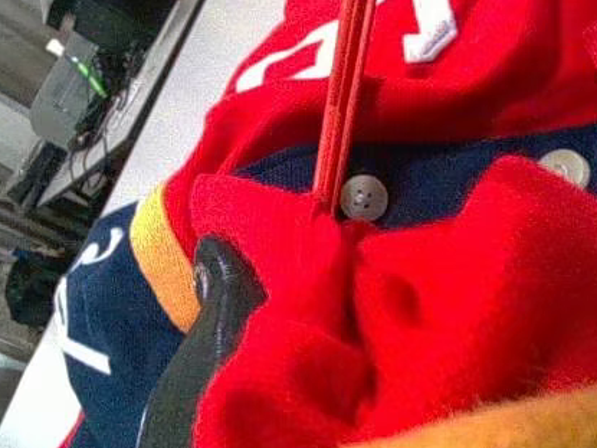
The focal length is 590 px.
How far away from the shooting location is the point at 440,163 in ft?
0.429

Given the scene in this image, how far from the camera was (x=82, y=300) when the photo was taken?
7.84 inches

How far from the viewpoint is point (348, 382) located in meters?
0.072

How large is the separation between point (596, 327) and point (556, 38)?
0.262 ft

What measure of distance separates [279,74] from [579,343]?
0.425 ft

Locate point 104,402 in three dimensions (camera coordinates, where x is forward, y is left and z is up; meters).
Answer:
(0.193, 0.066, -0.060)

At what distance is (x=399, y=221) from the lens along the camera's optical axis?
0.122 m

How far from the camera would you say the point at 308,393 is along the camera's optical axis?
70mm

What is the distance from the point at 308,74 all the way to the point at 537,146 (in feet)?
0.224

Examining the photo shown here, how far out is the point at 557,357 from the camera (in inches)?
2.98

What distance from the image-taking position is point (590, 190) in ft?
0.381

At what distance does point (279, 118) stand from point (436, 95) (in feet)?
0.117

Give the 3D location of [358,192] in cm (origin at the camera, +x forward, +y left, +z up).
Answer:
(11.9, -1.2, 0.6)

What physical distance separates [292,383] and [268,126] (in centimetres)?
8.2

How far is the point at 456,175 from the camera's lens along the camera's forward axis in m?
0.129

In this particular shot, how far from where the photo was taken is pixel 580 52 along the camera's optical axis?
5.15 inches

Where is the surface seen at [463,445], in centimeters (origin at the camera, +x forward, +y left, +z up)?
(6.7, -1.8, -2.5)

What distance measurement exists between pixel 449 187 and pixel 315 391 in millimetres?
69
